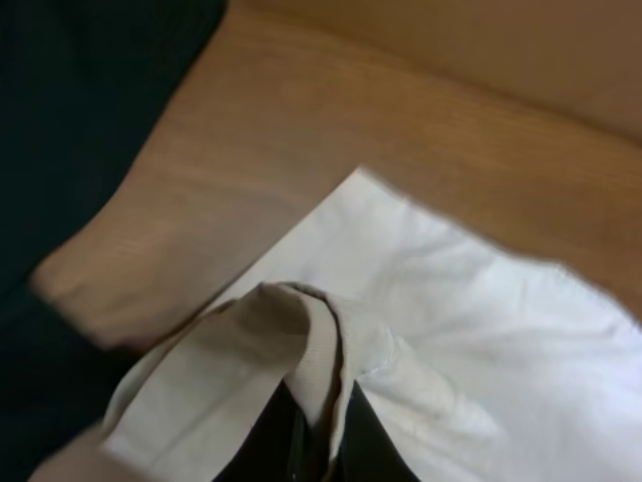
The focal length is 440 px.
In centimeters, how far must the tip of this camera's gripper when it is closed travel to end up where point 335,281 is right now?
22.8

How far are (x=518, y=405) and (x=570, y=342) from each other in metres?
0.076

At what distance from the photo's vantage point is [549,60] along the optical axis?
34.9 centimetres

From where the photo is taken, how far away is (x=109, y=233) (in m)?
0.287

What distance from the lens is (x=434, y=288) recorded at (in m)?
0.343

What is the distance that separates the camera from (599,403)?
360 mm

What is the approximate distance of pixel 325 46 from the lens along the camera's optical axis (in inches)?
14.47

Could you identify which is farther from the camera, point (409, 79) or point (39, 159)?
point (409, 79)

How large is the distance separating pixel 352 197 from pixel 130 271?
16.9 centimetres

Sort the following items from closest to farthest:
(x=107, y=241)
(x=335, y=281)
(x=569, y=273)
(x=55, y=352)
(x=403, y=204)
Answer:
1. (x=55, y=352)
2. (x=107, y=241)
3. (x=335, y=281)
4. (x=403, y=204)
5. (x=569, y=273)

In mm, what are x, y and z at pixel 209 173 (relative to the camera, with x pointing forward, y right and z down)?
(315, -81, -49)

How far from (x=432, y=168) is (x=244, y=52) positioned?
181 mm

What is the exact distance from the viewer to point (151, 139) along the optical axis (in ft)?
1.015

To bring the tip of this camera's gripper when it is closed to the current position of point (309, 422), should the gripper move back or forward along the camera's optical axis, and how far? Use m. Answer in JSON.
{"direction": "back", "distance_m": 0.018}

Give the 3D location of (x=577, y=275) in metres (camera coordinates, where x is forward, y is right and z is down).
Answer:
(0.385, 0.228, 0.030)

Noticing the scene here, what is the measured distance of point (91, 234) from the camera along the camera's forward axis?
284 millimetres

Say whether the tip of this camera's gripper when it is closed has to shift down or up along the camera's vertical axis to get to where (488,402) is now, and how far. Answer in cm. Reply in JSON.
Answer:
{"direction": "down", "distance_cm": 9.0}

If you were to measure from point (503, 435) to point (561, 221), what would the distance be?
195 mm

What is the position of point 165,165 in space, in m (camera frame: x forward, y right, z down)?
(0.308, -0.111, -0.054)

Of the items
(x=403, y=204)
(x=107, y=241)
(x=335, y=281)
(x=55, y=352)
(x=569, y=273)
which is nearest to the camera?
(x=55, y=352)

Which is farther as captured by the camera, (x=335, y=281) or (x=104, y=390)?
(x=335, y=281)

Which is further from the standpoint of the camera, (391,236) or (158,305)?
(391,236)

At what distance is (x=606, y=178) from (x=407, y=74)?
0.732 ft

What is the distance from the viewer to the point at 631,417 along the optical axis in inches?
14.40

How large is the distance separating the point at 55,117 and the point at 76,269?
102 mm

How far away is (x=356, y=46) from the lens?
37.5 centimetres

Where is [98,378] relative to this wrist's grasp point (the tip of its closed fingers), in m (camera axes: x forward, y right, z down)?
(0.165, -0.133, 0.049)
